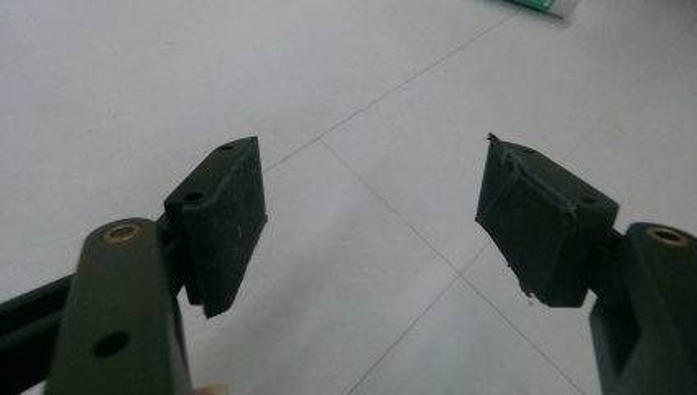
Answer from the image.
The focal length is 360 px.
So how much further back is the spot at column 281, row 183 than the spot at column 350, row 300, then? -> Roughly 2.3 centimetres
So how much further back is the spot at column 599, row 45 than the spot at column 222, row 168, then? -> Roughly 15.7 centimetres
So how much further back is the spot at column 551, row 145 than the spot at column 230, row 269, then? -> Roughly 10.7 centimetres
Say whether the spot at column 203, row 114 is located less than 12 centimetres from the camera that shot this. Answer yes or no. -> No
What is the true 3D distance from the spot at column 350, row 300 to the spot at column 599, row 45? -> Roughly 25.1 centimetres
